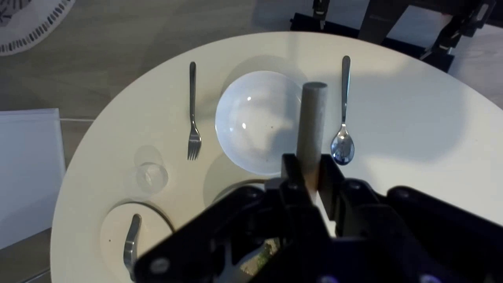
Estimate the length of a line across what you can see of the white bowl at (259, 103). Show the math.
Physical size ≈ 17.7 cm
Opposite edges: (251, 172), (262, 71)
Size in pixels = √((262 − 251)² + (172 − 71)²) = 102 px
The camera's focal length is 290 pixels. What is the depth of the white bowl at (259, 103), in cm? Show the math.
Distance from the camera = focal length × physical size ÷ size in pixels = 290 × 17.7 ÷ 102 = 50.3 cm
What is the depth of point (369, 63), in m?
0.49
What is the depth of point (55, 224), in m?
0.71
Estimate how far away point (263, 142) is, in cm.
54.1
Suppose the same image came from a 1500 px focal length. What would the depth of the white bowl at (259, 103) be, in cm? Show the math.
Distance from the camera = focal length × physical size ÷ size in pixels = 1500 × 17.7 ÷ 102 = 260.3 cm
